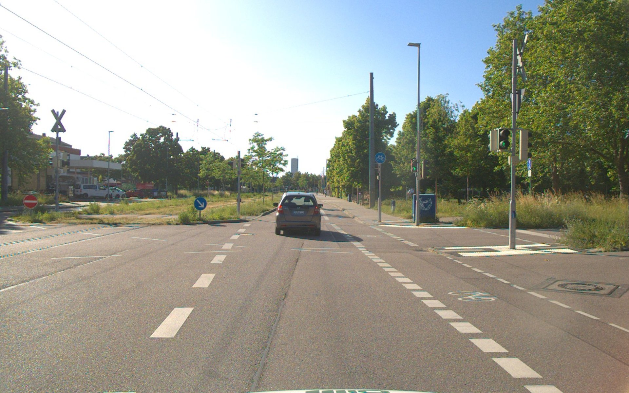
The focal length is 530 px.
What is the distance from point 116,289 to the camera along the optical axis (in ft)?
26.8

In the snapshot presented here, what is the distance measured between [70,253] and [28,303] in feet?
19.7

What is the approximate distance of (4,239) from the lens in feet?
53.8

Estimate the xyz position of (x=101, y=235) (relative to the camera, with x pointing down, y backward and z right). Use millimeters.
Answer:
(1357, -17649, -7277)

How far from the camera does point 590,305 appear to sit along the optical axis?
7466mm

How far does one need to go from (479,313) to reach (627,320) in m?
1.73

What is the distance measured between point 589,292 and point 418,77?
1941 centimetres

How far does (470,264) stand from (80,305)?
8.16m

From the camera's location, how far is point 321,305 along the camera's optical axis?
727cm

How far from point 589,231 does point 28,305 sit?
1358cm

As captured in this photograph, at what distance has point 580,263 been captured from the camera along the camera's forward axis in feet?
38.0

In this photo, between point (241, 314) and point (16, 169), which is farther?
point (16, 169)

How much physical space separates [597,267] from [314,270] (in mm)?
5806

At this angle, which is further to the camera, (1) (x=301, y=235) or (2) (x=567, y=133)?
(2) (x=567, y=133)

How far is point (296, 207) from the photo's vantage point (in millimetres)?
18410

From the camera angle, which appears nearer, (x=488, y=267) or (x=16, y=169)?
(x=488, y=267)

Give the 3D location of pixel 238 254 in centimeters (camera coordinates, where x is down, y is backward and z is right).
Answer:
(147, -1322, -202)

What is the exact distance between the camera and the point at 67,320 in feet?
20.8

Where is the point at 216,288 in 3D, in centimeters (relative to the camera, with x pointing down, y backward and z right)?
(146, -851, -167)

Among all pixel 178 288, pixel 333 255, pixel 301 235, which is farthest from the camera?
pixel 301 235

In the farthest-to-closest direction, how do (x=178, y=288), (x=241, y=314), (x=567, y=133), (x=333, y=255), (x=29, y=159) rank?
(x=29, y=159) > (x=567, y=133) > (x=333, y=255) > (x=178, y=288) > (x=241, y=314)

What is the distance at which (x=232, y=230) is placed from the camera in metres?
21.5

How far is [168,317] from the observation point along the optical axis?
259 inches
